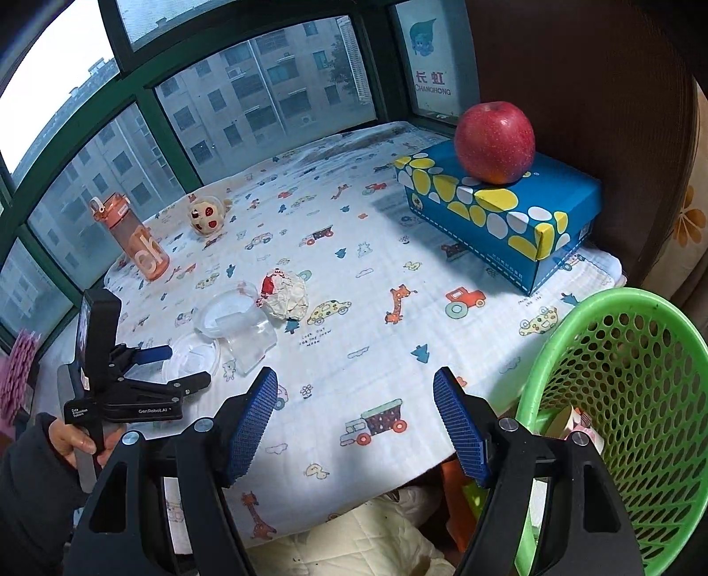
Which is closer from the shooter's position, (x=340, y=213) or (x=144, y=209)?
(x=340, y=213)

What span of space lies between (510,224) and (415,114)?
2.243ft

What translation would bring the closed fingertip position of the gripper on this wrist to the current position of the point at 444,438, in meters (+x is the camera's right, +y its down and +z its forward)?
(0.068, 0.067, 0.050)

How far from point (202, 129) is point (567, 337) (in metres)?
0.82

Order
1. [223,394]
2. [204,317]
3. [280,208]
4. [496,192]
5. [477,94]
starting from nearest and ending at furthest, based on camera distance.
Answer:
[496,192] < [223,394] < [204,317] < [280,208] < [477,94]

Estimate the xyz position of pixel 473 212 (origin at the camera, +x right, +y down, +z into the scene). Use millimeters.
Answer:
(116, -86, 235)

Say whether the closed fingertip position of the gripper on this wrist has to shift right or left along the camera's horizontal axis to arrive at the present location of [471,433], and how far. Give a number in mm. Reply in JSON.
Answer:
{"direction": "right", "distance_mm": 37}

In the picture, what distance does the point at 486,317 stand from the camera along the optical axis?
0.23 m

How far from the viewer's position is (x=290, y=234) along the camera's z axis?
42.2cm

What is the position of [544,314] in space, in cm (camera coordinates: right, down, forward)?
(18.2, 1.2, 21.5)

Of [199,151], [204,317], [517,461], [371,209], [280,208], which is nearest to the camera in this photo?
[517,461]

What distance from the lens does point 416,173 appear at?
0.959ft

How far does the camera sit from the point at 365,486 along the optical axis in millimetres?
172

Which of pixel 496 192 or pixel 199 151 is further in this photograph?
pixel 199 151

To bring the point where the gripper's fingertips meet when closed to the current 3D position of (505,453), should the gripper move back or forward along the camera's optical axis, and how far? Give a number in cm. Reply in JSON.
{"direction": "back", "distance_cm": 6.7}

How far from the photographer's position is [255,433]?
0.09 metres

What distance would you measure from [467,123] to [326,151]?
503 millimetres

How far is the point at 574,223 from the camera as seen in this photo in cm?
18.3

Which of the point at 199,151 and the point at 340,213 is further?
the point at 199,151

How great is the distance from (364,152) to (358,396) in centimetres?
56.4

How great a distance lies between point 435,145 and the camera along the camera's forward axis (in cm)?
32.0

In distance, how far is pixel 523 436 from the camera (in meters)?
0.07

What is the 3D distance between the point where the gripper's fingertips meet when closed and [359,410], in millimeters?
102

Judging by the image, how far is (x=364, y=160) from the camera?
54.4 centimetres

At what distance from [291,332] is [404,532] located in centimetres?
31.3

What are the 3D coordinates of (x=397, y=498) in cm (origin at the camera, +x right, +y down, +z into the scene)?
(6.9, 30.5, 34.0)

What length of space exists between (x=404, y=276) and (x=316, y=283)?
4.25 inches
